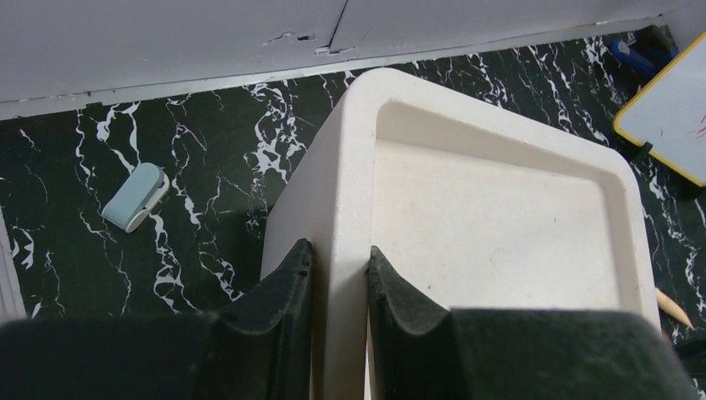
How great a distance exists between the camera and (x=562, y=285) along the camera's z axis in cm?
20.3

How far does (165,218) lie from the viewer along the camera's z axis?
358mm

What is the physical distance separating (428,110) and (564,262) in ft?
0.42

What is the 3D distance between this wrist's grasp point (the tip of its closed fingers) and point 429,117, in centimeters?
6.9

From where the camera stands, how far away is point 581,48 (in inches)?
24.49

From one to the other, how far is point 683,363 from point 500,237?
173 millimetres

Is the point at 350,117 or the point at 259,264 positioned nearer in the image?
the point at 350,117

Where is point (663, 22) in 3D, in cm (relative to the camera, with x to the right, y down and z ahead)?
(63.1, -35.9, 70.9)

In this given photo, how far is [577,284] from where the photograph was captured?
207 millimetres

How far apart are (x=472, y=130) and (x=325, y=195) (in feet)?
0.27

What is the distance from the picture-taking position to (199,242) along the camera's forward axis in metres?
0.36

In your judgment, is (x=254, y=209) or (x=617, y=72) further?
(x=617, y=72)

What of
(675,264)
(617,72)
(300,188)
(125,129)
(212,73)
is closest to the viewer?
(300,188)

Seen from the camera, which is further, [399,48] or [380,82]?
[399,48]

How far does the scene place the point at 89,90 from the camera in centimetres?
36.0

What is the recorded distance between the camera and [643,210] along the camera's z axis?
1.928 ft

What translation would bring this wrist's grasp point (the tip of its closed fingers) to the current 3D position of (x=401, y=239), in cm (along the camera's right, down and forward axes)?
(2.9, 0.0, 2.4)

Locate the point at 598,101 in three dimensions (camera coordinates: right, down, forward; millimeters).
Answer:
(430, -174, 607)

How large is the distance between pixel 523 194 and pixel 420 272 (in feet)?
0.27

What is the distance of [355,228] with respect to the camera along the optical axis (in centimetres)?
12.7

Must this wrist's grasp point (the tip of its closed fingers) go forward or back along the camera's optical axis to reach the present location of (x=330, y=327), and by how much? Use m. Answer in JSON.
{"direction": "back", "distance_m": 0.033}

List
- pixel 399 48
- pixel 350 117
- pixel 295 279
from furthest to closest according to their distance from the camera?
pixel 399 48
pixel 350 117
pixel 295 279

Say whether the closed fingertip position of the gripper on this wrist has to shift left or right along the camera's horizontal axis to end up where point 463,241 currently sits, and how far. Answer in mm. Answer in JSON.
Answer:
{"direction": "right", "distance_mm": 63}

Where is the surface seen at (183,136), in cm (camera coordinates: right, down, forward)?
(-17.3, -7.1, 38.0)

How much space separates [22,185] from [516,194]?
41.3 cm

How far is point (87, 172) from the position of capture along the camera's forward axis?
0.34m
